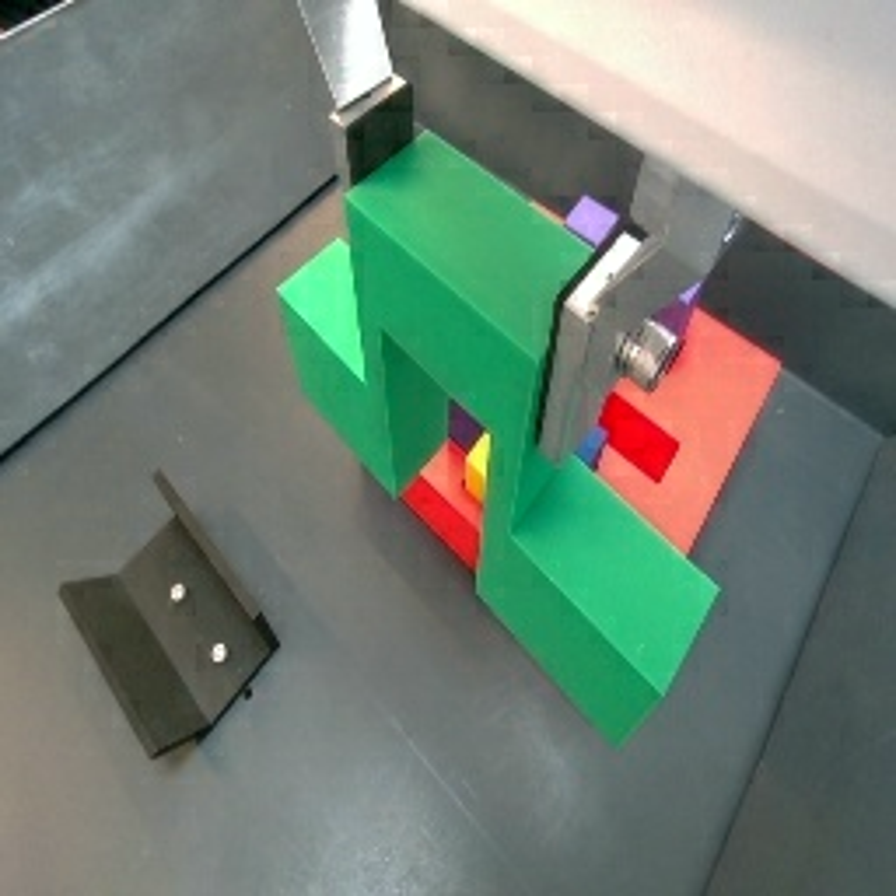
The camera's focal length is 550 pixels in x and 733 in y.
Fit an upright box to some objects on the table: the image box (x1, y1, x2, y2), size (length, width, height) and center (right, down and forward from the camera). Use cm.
black metal bracket: [60, 472, 280, 760]; [11.9, 8.7, 4.9]; [-18.8, 8.5, 36.4] cm

